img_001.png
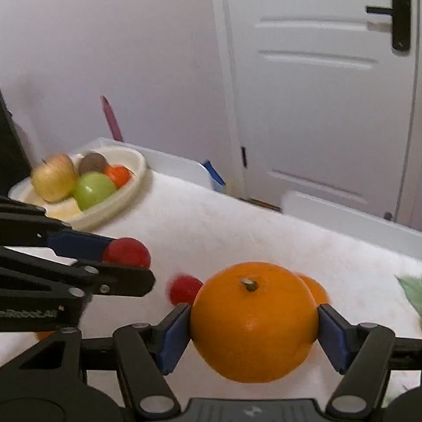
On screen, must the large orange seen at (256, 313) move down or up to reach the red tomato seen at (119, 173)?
up

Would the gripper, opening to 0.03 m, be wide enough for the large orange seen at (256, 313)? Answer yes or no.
no

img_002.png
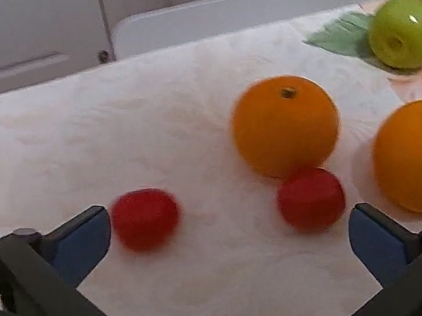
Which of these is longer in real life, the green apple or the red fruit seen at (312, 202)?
the green apple

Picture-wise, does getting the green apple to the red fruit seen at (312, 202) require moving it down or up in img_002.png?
down

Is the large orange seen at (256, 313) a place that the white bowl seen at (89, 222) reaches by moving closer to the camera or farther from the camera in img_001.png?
closer

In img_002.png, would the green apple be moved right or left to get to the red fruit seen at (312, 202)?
left

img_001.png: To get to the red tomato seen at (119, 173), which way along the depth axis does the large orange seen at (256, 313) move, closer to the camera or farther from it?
farther

